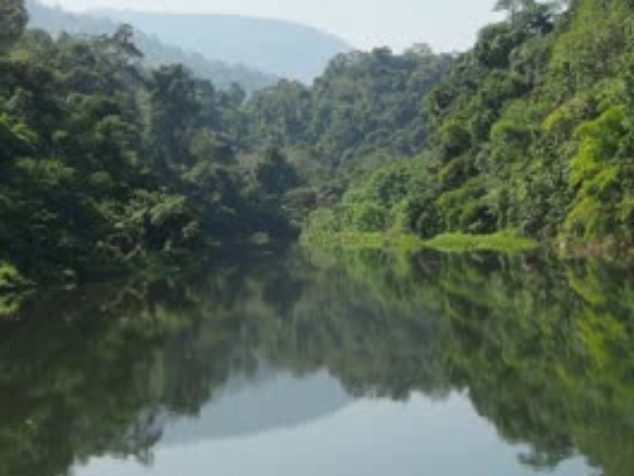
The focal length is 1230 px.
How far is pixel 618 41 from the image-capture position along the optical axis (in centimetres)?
6704

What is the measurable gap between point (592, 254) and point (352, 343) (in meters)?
28.5

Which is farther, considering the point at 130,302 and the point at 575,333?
the point at 130,302

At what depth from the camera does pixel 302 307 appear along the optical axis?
4254cm

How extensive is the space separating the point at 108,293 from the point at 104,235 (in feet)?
37.3

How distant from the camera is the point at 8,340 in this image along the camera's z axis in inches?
1161

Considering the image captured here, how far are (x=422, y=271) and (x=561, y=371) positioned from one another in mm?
34751

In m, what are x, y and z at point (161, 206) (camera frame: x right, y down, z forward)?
(-8.44, -1.69, 66.36)

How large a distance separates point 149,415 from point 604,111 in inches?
1701

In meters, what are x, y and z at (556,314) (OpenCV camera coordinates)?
(6.08, 1.93, 31.84)

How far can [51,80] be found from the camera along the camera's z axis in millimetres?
69981

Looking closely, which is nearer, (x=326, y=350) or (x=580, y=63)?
(x=326, y=350)

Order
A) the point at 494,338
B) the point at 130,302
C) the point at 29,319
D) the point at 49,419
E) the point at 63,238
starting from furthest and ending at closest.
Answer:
the point at 63,238 → the point at 130,302 → the point at 29,319 → the point at 494,338 → the point at 49,419

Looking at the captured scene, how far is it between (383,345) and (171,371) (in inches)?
245

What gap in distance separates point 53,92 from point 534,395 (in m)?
57.3

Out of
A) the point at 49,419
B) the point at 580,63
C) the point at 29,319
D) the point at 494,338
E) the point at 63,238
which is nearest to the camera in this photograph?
the point at 49,419

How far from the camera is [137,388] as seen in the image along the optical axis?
22877 millimetres

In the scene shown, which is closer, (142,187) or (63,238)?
(63,238)

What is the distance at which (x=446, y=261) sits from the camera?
2474 inches

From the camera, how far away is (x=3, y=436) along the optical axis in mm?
17983

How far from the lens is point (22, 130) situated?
55.8 meters

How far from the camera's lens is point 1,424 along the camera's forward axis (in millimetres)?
18877

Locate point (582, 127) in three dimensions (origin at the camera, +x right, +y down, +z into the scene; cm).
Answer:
(1267, -529, 5933)
